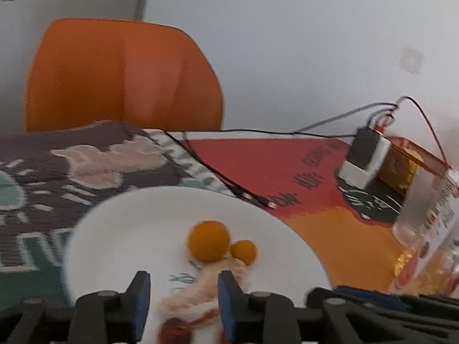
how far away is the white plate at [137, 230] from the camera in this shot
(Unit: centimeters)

29.7 centimeters

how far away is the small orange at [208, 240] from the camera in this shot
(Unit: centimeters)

28.7 centimeters

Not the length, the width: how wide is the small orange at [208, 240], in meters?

0.037 meters

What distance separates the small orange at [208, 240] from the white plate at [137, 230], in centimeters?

6.3 centimeters

